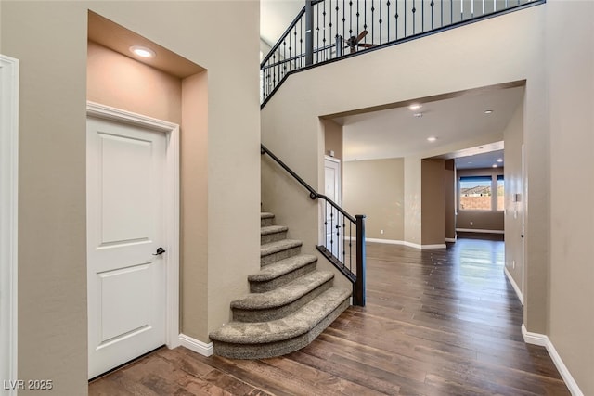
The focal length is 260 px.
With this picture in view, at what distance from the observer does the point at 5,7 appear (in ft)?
4.14

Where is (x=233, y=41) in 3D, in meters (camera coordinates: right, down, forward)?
(-0.63, -1.55, 2.57)

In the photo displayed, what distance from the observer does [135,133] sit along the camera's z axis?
2.20 meters

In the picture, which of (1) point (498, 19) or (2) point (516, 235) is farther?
(2) point (516, 235)

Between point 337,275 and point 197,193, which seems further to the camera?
point 337,275

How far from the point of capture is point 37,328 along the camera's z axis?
4.47ft

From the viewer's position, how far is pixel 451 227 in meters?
8.75

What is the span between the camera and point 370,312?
3.22 metres

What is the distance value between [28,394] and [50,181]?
1.10 meters

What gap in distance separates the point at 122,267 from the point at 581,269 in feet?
11.0

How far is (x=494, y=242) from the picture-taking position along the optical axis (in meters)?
8.52

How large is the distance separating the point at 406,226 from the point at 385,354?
624 cm

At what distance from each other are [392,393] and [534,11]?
3683mm

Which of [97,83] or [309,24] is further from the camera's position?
[309,24]

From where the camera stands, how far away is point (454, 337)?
8.64 feet

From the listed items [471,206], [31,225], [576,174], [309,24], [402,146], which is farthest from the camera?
[471,206]

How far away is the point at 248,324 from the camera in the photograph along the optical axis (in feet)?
8.13

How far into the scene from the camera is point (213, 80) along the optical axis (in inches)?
93.4

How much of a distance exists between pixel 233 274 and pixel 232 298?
0.74ft

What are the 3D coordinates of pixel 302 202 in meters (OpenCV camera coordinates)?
(0.07, 0.07, 3.74)

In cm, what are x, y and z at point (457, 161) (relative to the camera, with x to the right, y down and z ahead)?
(585, -132, 954)

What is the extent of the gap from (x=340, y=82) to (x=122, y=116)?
103 inches

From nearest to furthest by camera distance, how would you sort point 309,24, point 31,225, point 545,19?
point 31,225 < point 545,19 < point 309,24
